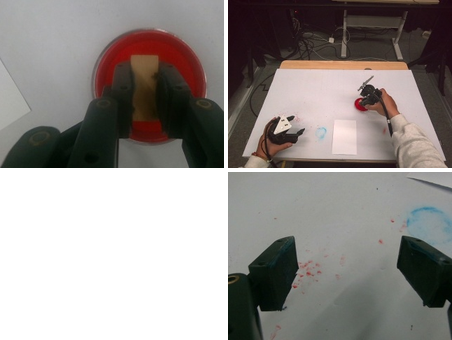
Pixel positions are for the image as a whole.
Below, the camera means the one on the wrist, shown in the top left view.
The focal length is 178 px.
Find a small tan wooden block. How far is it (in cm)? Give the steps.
Location: (145, 92)
Edge pixels: (144, 55), (144, 121)
Apparent size = 121 - 55 = 66 px
True size ≈ 3.7 cm
Depth = focal length × true size / apparent size = 178 × 3.7 / 66 = 10.0 cm
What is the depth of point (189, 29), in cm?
14.2
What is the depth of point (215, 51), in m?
0.14
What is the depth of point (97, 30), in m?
0.14
